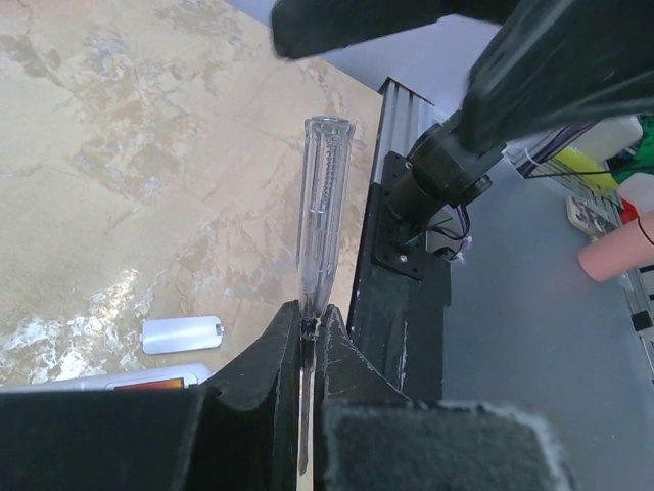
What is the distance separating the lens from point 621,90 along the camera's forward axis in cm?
9.4

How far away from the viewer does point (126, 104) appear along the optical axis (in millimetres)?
412

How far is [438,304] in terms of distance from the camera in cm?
46.7

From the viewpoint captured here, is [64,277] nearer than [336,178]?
No

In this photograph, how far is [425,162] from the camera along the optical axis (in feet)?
1.38

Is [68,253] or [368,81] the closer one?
[68,253]

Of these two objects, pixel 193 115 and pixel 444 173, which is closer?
pixel 444 173

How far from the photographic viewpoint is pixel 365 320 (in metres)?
0.41

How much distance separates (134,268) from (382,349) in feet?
0.80

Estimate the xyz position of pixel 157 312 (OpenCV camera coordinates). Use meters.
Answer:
(-0.143, 0.052, 0.323)

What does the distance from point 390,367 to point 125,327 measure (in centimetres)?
28.0

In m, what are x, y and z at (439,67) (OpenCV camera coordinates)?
(0.177, -0.303, 0.660)

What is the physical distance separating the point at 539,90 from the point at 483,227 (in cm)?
54.8

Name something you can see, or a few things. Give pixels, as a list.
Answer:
- batteries (158,385)

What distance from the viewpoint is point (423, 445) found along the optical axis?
0.04 m

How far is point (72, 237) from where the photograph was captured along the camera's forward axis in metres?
0.32

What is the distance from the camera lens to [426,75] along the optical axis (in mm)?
674

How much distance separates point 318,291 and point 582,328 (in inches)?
23.57
